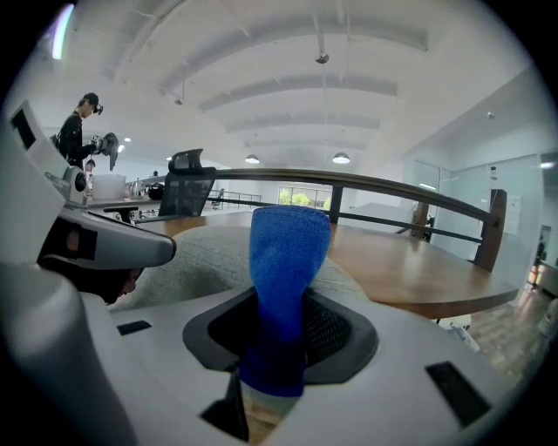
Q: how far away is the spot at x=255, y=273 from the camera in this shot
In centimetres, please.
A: 9 cm
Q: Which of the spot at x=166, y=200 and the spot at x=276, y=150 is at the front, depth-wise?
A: The spot at x=166, y=200
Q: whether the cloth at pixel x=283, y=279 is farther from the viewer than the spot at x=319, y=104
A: No
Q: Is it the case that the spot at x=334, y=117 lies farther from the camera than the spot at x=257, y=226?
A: Yes
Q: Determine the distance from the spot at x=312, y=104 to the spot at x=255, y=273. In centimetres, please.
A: 428 cm
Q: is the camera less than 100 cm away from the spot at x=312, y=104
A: No
